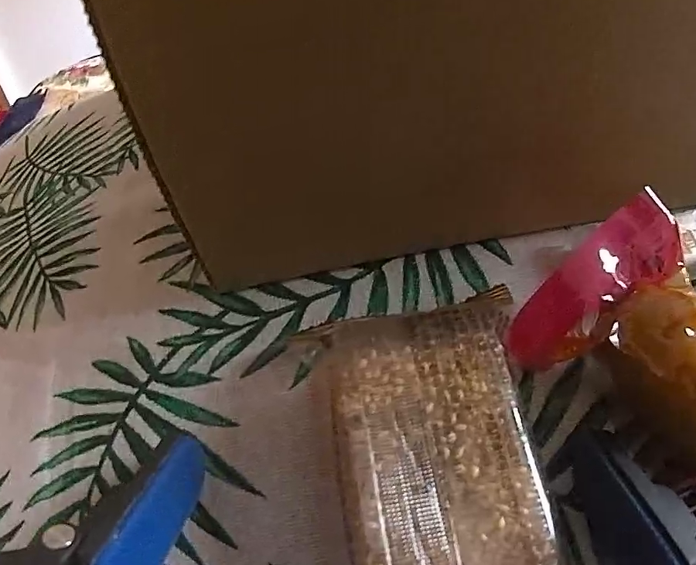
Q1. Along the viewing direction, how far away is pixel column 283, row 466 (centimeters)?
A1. Approx. 11.6 cm.

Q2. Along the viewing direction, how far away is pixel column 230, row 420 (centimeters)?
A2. Approx. 12.6 cm.

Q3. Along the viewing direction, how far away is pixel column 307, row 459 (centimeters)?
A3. Approx. 11.7 cm.

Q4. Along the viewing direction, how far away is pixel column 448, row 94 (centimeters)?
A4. Approx. 10.5 cm.

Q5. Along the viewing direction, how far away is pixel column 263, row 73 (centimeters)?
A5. Approx. 9.4 cm.

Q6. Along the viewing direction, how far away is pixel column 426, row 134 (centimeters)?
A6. Approx. 11.4 cm.

